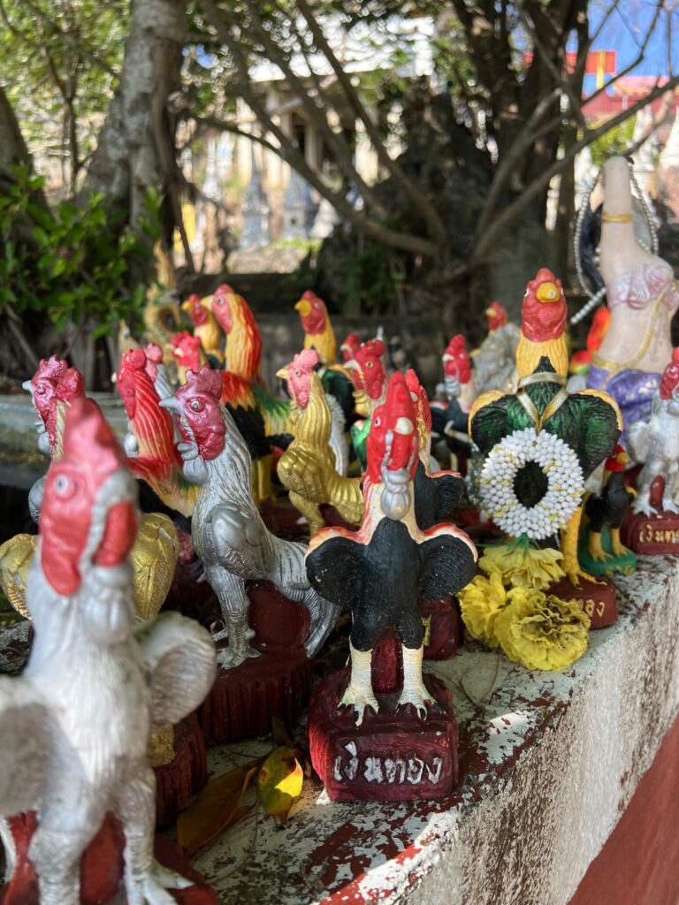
Question: Let me know the depth of the silver rooster statue at pixel (236, 519).
A. 0.787 m
B. 0.392 m
Answer: A.

Question: From the golden rooster statue at pixel (314, 451), how far is the silver rooster statue at pixel (236, 519)?
A. 0.734 m
B. 1.349 m
C. 0.218 m
D. 0.400 m
Answer: C.

Question: Depth estimate for the rooster figurine at pixel (388, 559), please.
A. 1.610 m
B. 0.713 m
C. 1.072 m
D. 0.475 m
Answer: B.

Question: Is the point at (364, 743) farther from the camera than the golden rooster statue at pixel (314, 451), or is it the other way around?
A. the point at (364, 743)
B. the golden rooster statue at pixel (314, 451)
Answer: B.

Question: Between the point at (306, 404) and the point at (443, 619), which is at greater depth?
A. the point at (443, 619)
B. the point at (306, 404)
Answer: B.

Question: quick q: the white flower garland farther from cam than the point at (127, 679)?
A. No
B. Yes
Answer: B.

